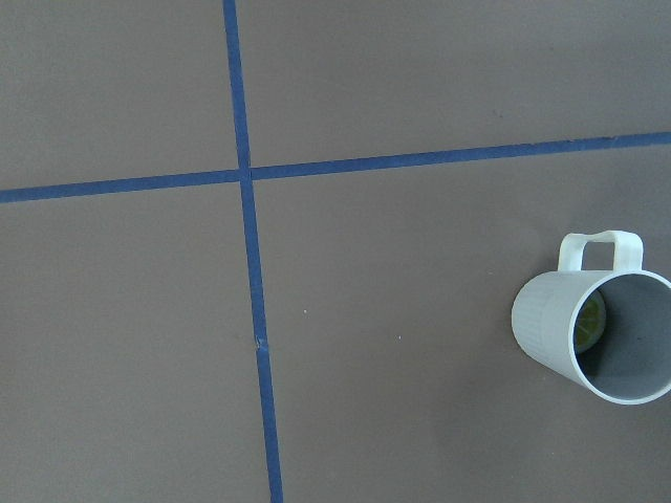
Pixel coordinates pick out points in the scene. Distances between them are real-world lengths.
Distance of the spot at pixel (13, 362) relative to the spot at pixel (60, 350)?
Answer:
3.7 cm
how much further is the spot at pixel (315, 85) than the spot at pixel (648, 300) from the cam
Answer:
5.2 cm
What depth does the camera see the spot at pixel (13, 362) at?
Answer:
37.6 cm
How long would a straight line from the spot at pixel (334, 312) to the spot at pixel (315, 85) be?
Answer:
18.3 cm
What's the camera's distance to the spot at pixel (644, 478)?
Answer:
40.0 cm
